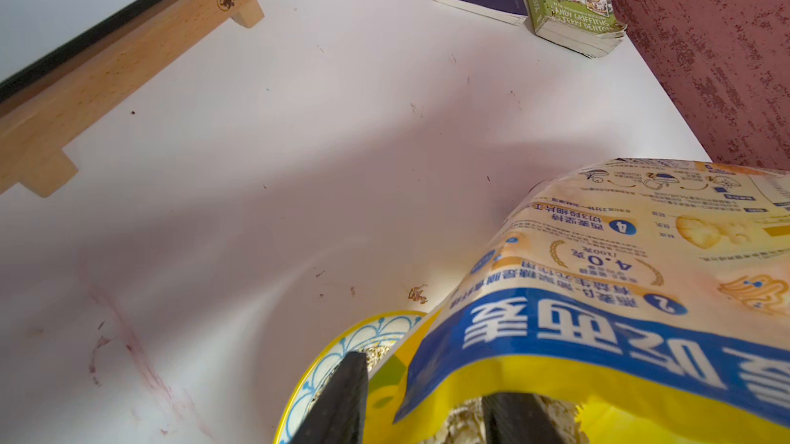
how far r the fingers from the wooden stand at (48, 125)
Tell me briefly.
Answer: Around 7.2 inches, I'd say.
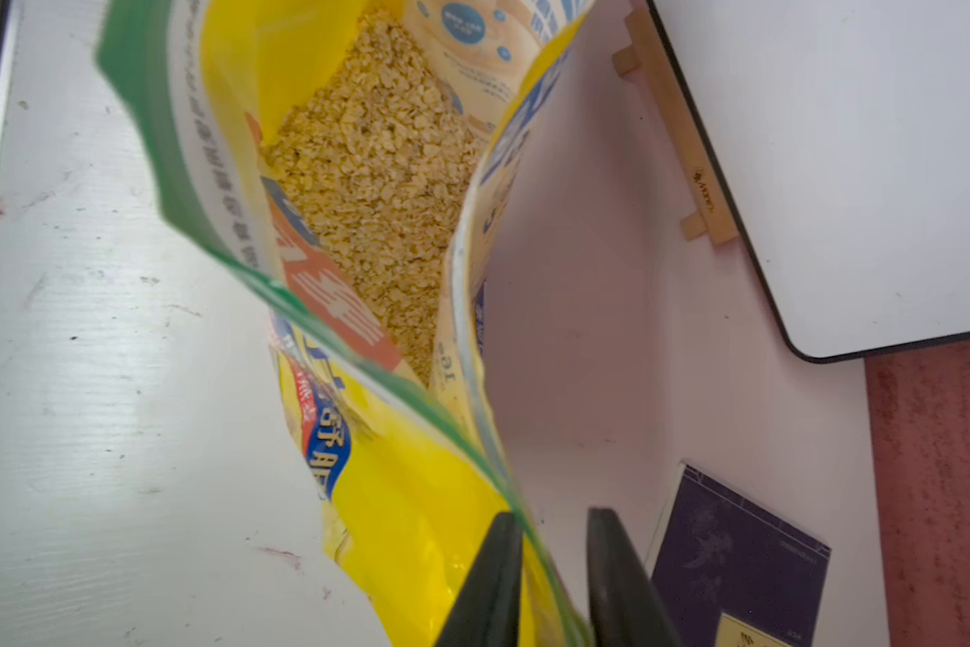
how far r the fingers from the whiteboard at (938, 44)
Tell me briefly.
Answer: Around 14.2 inches, I'd say.
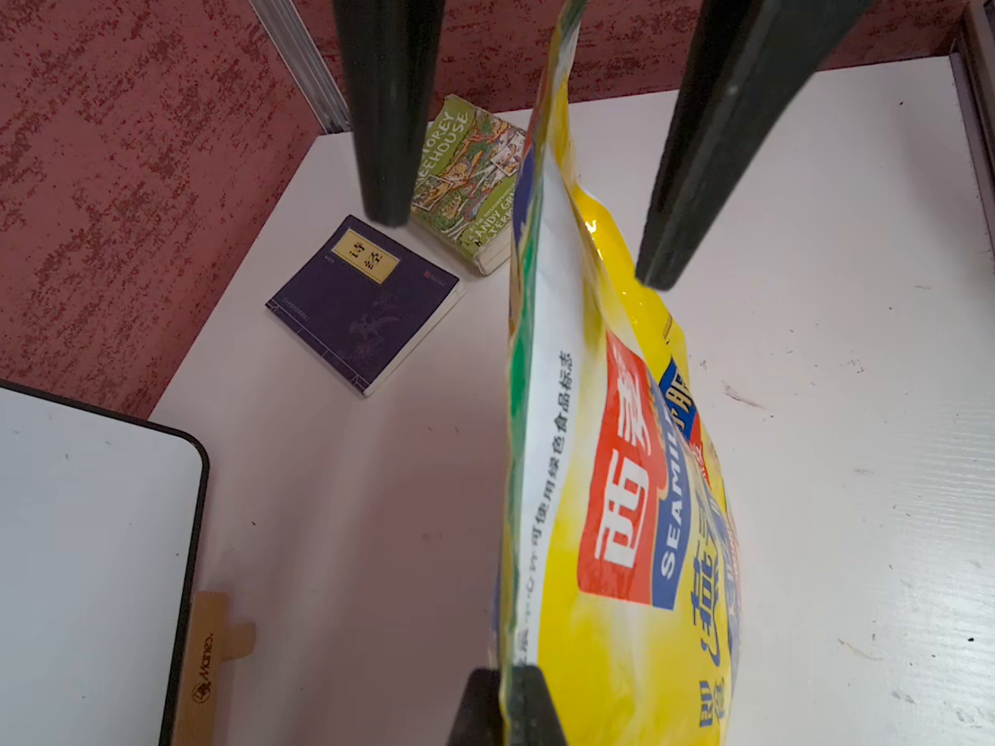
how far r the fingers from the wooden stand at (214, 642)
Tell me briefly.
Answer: Around 12.5 inches, I'd say.
